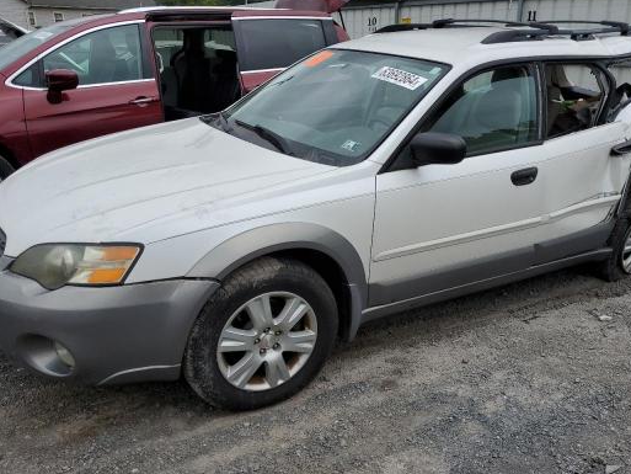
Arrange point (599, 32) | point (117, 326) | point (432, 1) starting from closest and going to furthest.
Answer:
point (117, 326)
point (599, 32)
point (432, 1)

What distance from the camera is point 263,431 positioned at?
2.82 metres

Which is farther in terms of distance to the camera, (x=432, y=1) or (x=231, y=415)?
(x=432, y=1)

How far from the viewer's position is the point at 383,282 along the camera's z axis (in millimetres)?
3183

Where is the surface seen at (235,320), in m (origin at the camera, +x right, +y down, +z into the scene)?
(-0.35, 0.37, 2.82)

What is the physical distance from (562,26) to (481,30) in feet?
21.3

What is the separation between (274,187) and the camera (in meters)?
2.84

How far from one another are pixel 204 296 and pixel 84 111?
325 centimetres

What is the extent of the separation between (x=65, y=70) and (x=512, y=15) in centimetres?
811

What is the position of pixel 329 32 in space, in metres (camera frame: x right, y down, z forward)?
(0.14, -2.05, 6.39)

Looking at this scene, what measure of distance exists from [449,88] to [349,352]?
152cm

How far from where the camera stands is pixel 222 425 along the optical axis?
9.37ft

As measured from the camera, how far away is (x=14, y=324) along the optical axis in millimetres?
2535

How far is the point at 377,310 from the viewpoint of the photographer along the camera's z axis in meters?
3.24

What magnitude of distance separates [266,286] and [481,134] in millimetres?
1521

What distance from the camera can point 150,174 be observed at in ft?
9.92

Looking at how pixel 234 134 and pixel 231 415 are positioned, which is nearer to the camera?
pixel 231 415

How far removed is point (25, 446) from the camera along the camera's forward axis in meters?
2.70

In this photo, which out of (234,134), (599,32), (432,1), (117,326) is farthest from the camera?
(432,1)

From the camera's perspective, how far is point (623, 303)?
4.20 meters

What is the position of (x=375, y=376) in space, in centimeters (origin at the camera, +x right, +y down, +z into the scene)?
(31, 72, 328)

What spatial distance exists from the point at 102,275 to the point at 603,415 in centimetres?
236

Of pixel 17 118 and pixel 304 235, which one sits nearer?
pixel 304 235
